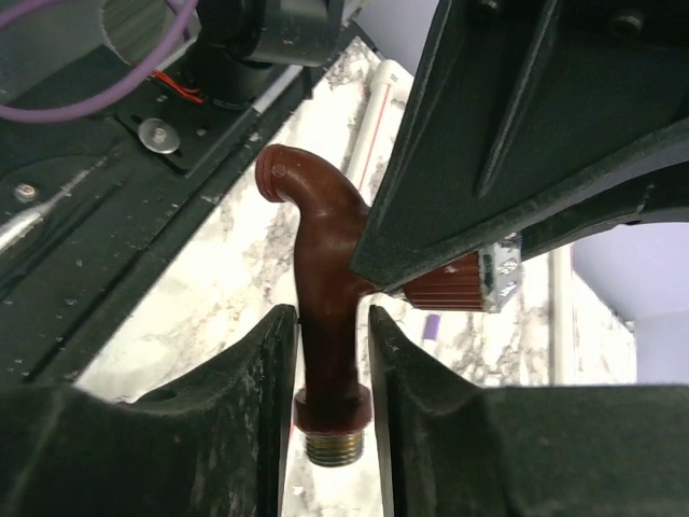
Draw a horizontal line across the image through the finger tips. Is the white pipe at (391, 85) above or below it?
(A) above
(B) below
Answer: A
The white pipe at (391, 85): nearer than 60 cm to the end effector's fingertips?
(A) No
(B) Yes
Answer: B
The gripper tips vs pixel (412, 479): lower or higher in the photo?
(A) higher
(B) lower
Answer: A
